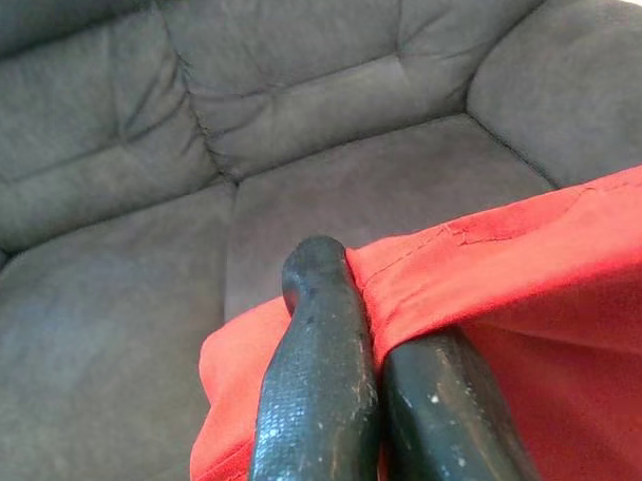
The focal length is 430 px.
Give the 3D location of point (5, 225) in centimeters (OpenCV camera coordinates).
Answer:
(-58.6, -2.8, 80.1)

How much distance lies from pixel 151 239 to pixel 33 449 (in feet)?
1.062

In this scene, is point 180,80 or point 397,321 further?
point 180,80

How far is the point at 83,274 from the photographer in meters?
0.665

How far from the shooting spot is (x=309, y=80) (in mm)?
733

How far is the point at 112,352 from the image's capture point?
1.729 ft

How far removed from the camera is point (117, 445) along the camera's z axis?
465mm

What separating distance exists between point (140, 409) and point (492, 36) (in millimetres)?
751

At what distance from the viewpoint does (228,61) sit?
0.729 metres

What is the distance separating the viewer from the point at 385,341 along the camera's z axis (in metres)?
0.063

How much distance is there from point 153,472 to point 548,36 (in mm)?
781

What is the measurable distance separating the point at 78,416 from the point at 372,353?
54.2 cm

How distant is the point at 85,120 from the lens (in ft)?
2.447

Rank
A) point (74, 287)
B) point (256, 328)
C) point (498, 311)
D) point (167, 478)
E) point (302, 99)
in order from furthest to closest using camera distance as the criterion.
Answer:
point (302, 99) → point (74, 287) → point (167, 478) → point (256, 328) → point (498, 311)

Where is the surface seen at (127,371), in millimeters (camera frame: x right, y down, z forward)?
(-229, 156, 506)

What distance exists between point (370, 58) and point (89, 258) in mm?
570

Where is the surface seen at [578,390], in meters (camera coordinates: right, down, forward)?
(0.053, 0.031, 0.085)

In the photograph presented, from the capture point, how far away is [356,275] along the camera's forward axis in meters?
0.083

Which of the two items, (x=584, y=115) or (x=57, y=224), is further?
(x=57, y=224)

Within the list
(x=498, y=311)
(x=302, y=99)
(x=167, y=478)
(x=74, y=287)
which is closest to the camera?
(x=498, y=311)

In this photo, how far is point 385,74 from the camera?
2.373 ft

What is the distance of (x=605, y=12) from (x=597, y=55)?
0.117 meters

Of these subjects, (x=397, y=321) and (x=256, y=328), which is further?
(x=256, y=328)
